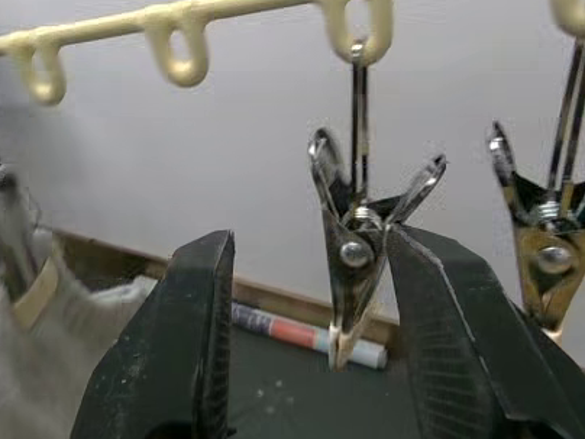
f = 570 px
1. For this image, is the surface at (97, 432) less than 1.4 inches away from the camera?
no
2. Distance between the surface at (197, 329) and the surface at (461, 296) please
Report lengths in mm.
34 millimetres
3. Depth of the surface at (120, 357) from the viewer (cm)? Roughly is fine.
7 centimetres
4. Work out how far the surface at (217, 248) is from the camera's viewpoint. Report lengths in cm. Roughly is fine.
9 centimetres
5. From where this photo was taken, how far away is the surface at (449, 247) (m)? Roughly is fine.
0.09 metres
